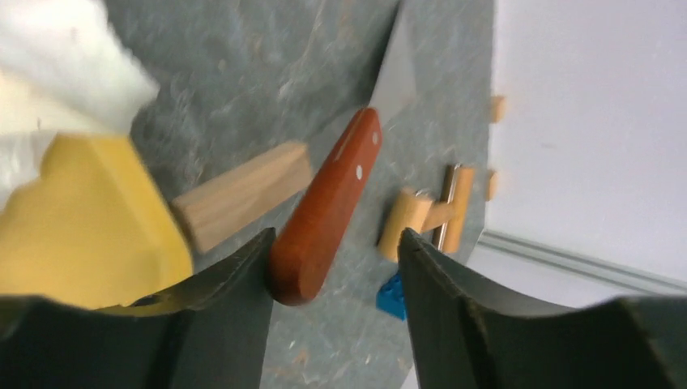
Which horizontal direction does the wooden block at (215, 210) take toward the yellow board at (94, 250) in this image, right or left?
=> left
So the gripper opens to 10 millimeters. Is the wooden block at (215, 210) narrow enough for it? Answer yes or no.
=> No.
